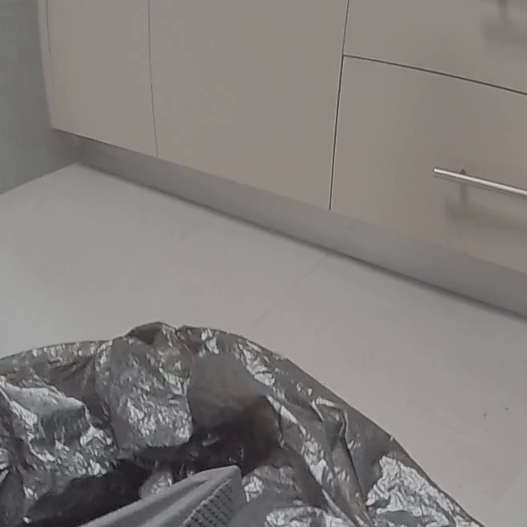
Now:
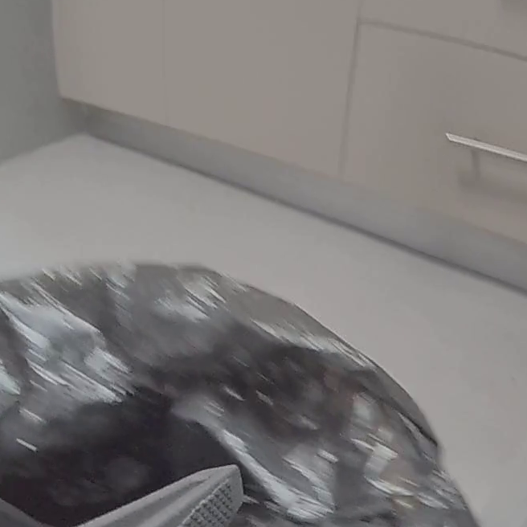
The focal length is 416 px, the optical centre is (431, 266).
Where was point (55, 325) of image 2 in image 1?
[45, 404]
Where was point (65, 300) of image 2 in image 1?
[53, 378]
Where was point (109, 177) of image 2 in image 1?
[103, 209]
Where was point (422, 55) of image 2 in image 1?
[408, 88]
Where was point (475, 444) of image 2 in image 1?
[472, 476]
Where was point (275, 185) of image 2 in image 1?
[267, 215]
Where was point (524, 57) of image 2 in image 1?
[510, 88]
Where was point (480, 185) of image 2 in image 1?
[470, 216]
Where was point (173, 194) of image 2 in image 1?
[167, 226]
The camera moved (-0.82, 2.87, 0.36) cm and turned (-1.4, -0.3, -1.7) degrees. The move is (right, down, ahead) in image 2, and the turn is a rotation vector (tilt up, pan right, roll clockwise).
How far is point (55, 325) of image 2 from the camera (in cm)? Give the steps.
Same point in image 1: (45, 404)
Lens distortion: too large to triangulate
Estimated depth ~ 13.6 cm
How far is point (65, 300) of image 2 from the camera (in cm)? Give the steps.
Same point in image 1: (53, 378)
Lens distortion: too large to triangulate
Estimated depth ~ 14.6 cm
